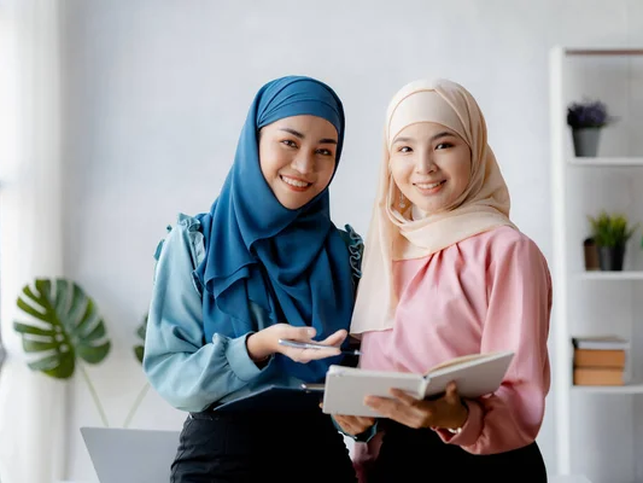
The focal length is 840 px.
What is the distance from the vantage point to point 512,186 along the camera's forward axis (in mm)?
3893

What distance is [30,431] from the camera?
3454 mm

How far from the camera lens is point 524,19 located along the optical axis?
12.8 feet

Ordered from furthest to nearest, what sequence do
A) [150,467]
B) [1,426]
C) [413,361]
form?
[1,426] → [150,467] → [413,361]

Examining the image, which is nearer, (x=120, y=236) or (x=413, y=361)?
(x=413, y=361)

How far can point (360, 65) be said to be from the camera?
12.7 feet

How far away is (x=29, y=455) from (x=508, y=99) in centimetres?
259

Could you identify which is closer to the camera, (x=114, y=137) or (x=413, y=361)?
(x=413, y=361)

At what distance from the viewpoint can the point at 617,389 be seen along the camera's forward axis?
3.59 metres

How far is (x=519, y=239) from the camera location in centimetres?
151

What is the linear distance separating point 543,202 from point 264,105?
2.45m

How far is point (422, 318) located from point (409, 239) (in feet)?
0.59

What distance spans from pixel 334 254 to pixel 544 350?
50 cm

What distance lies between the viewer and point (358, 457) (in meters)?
1.79

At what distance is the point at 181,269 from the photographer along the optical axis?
5.58 feet

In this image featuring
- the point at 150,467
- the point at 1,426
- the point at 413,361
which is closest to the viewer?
the point at 413,361

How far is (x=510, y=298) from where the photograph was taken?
148 centimetres

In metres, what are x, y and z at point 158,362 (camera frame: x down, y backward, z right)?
(0.24, -1.67, -0.32)

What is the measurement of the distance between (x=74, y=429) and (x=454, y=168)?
9.44 ft

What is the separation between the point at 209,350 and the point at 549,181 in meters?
2.67

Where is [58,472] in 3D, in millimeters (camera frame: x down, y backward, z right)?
(1045, -3819, -1190)

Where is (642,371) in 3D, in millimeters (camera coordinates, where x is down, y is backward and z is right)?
(604, -3933, 1494)

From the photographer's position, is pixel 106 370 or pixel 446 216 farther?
pixel 106 370
